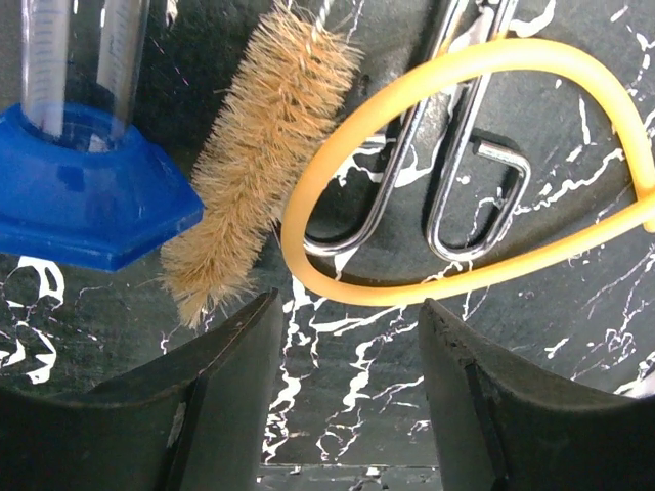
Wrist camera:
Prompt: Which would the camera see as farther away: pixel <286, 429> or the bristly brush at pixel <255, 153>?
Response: pixel <286, 429>

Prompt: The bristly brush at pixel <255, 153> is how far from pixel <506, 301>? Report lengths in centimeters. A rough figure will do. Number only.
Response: 13

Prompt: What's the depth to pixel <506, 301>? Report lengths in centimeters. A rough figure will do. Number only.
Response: 19

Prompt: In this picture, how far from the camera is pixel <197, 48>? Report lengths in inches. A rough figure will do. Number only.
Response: 4

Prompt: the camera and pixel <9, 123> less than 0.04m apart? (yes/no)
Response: no

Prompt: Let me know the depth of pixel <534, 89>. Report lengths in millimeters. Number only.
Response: 127

